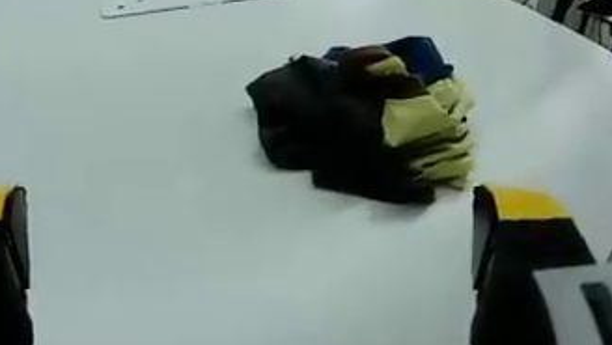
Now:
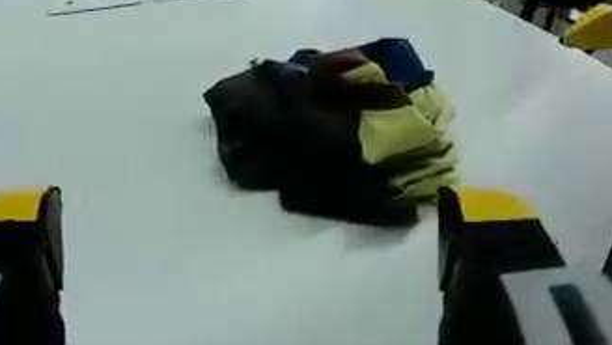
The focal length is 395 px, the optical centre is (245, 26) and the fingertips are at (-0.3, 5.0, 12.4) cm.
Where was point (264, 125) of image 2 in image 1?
[301, 113]
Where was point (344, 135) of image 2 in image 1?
[369, 121]
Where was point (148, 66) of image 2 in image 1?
[195, 63]
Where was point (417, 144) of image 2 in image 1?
[434, 130]
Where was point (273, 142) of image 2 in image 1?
[309, 128]
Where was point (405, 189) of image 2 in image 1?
[424, 170]
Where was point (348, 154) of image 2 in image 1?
[373, 138]
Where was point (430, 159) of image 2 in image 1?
[446, 144]
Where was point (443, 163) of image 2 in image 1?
[459, 148]
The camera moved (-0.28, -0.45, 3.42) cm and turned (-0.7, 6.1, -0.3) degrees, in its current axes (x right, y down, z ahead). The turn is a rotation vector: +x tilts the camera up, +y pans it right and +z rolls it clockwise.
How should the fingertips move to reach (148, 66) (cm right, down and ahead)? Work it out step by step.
Same point in image 1: (195, 63)
Lens distortion: small
Without the rotation = (195, 63) rotated by (0.7, -6.1, 0.3) degrees = (151, 58)
Shift in y = 58 - 66 = -8 px, too small to triangulate
Estimated depth: about 37.7 cm
Right of the camera: about -9.5 cm
Down from the camera: about 3.9 cm
Offset = (right, down, depth) - fingertips = (-9.5, 3.9, 37.7) - (-0.3, 5.0, 12.4) = (-9.2, -1.1, 25.3) cm
Between the fingers? no
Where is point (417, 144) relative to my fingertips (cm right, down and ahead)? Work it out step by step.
Same point in image 1: (434, 130)
Lens distortion: too large to triangulate
Estimated depth: about 23.7 cm
Right of the camera: about 11.4 cm
Down from the camera: about 7.9 cm
Offset = (right, down, depth) - fingertips = (11.4, 7.9, 23.7) - (-0.3, 5.0, 12.4) = (11.7, 2.9, 11.3) cm
Between the fingers? no
